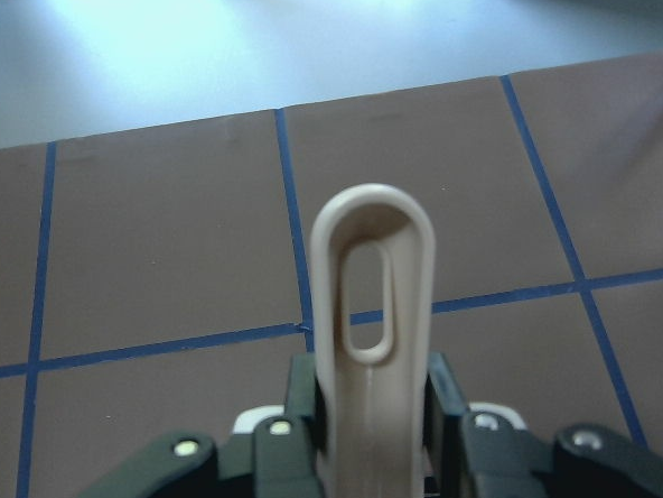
The distance from the camera to pixel [101, 326] minus the distance to pixel [358, 408] comes out to 303 mm.
Between pixel [351, 275] and pixel [430, 48], the more distant from the lens is pixel [430, 48].
The distance from the camera to pixel [207, 8] is 1755 mm.
The distance between the camera and pixel [45, 362] comes out to 445 mm.
The picture puts pixel [444, 149] at a depth of 510 mm.
The straight-line distance between pixel [430, 48] and pixel [444, 149] is 1243 mm.
The distance from pixel [358, 408] to pixel [351, 275] is 310 mm.
